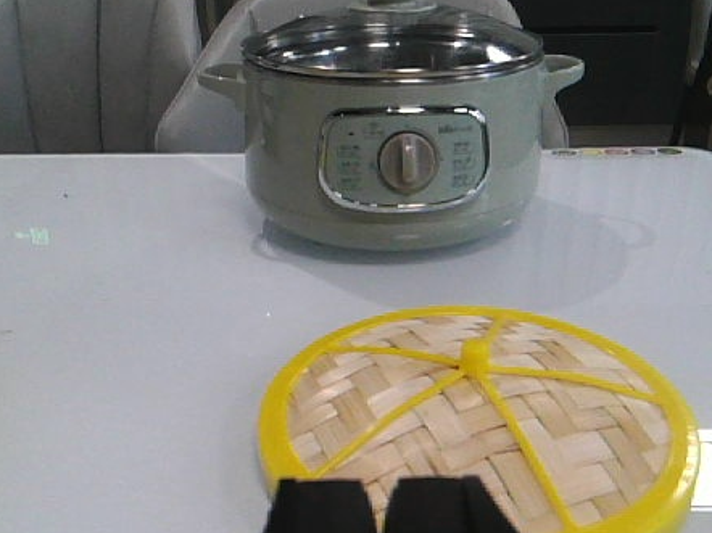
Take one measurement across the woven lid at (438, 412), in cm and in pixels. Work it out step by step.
True size ≈ 21.4 cm
Edges: (289, 364), (691, 494)
Size in pixels = √((691 - 289)² + (494 - 364)²) = 422 px
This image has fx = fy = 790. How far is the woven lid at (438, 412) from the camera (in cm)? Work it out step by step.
Distance = focal length × true size / size in pixels = 790 × 21.4 / 422 = 40.1 cm
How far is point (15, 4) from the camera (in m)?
1.406
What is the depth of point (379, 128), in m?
0.542
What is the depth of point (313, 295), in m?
0.561
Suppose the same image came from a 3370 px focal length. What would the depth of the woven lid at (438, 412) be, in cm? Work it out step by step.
Distance = focal length × true size / size in pixels = 3370 × 21.4 / 422 = 170.9 cm
